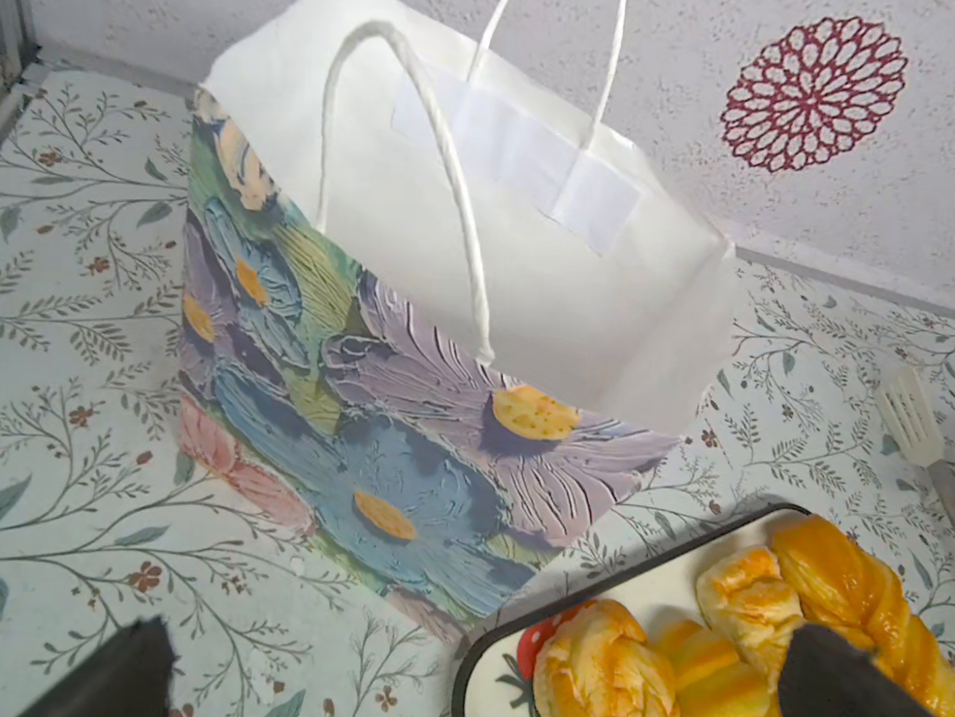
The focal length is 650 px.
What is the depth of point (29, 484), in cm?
38.4
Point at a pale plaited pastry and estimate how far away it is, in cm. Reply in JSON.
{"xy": [603, 676], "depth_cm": 37.7}
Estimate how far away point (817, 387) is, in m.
0.66
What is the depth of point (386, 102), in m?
0.33
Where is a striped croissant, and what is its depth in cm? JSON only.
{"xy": [849, 588], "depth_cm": 47.9}
